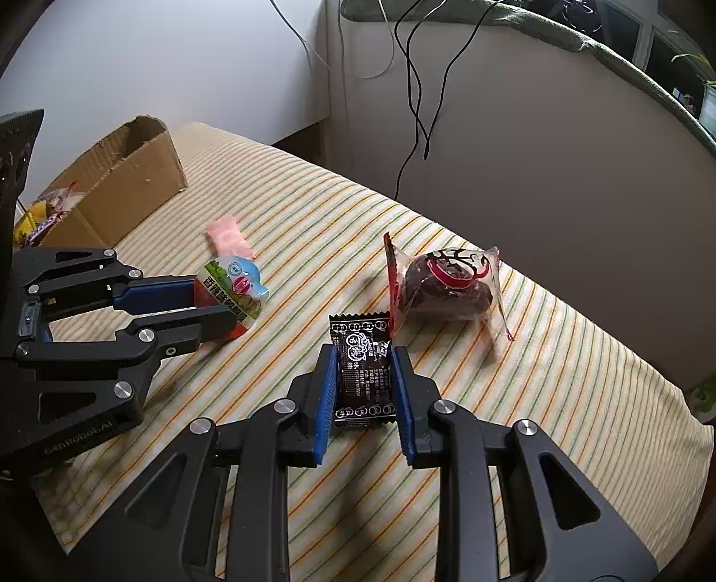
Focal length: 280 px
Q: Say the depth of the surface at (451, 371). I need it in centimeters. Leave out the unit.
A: 12.9
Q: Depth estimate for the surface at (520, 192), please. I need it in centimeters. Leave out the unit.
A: 38.8
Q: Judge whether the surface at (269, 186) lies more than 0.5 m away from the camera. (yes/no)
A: no
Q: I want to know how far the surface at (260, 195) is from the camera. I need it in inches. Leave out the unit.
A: 7.7
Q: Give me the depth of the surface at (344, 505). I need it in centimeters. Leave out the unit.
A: 9.6
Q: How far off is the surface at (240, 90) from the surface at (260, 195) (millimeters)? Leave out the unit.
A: 339
